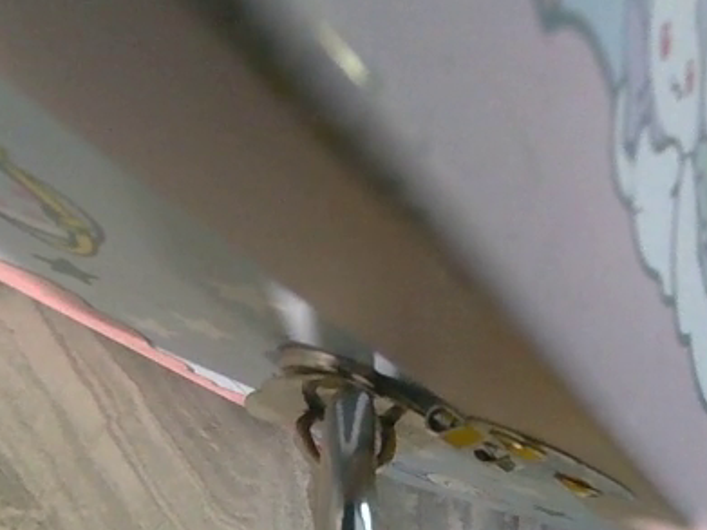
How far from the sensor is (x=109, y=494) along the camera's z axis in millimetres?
102

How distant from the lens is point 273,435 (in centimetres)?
12.9

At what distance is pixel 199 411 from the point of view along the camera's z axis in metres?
0.115

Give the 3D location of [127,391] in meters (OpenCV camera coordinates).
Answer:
(-0.034, 0.019, 0.104)

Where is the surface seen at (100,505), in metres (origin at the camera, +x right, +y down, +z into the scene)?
(-0.037, 0.035, 0.101)

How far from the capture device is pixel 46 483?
0.094 m

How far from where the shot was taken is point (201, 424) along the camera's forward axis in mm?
115

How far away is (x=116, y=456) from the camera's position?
0.338ft

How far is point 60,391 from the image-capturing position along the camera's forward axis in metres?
0.095

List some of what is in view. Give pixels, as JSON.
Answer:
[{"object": "pastel cartoon-printed tin", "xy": [619, 118]}, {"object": "thin chrome shackle", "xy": [348, 505]}]

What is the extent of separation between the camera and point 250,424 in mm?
124
